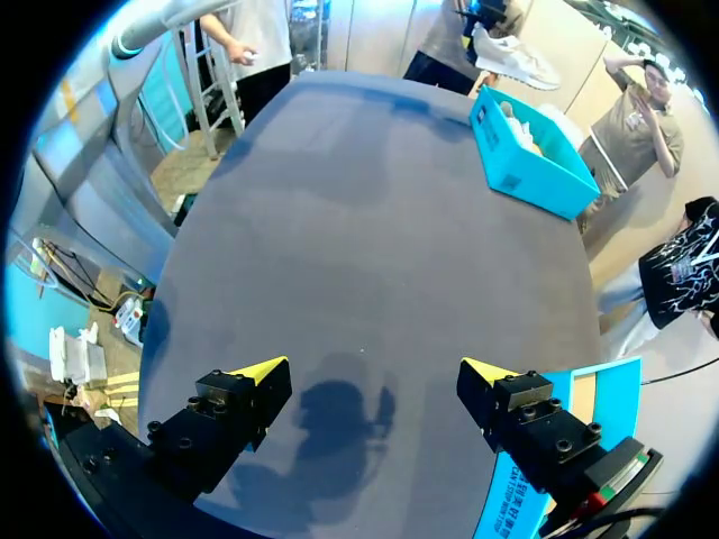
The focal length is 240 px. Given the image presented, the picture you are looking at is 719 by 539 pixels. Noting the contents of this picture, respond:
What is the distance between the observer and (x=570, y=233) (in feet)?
1.568

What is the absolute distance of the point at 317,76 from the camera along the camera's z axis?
645 millimetres

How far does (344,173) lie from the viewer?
0.439 meters

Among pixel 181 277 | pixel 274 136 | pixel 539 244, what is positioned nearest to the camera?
pixel 181 277

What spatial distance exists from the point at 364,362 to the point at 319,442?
13.7 centimetres

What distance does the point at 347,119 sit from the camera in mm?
521

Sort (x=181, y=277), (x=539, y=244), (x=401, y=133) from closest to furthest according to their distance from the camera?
(x=181, y=277), (x=539, y=244), (x=401, y=133)

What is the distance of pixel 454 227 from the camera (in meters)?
0.419

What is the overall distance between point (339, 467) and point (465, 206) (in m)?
0.513

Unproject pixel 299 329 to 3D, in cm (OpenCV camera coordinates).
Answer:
(-10.8, 7.6, 32.0)

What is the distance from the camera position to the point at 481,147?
52.3 cm

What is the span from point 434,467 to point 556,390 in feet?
0.885

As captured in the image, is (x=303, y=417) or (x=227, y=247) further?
(x=227, y=247)

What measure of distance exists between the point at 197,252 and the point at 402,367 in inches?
15.89

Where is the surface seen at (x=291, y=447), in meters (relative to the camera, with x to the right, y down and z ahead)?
(-0.117, 0.240, 0.252)

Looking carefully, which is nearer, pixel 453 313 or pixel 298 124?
pixel 453 313

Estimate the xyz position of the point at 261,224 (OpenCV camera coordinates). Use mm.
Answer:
(-201, -92, 376)

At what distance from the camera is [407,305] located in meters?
0.352

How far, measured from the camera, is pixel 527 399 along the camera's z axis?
0.064 meters

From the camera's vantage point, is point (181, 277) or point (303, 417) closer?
point (303, 417)

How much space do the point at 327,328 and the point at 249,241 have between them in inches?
7.87

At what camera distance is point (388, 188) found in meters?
0.435

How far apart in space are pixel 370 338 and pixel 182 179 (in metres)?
2.037
